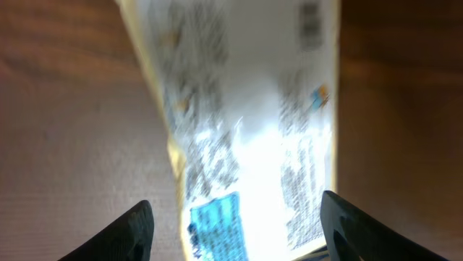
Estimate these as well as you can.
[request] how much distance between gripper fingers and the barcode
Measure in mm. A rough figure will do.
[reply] 139 mm
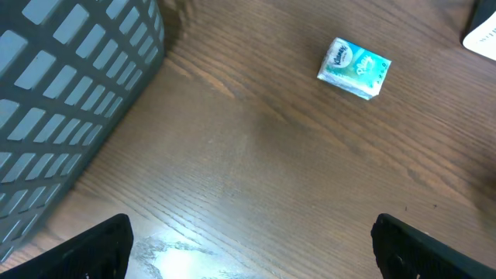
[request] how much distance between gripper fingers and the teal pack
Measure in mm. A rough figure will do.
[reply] 274 mm
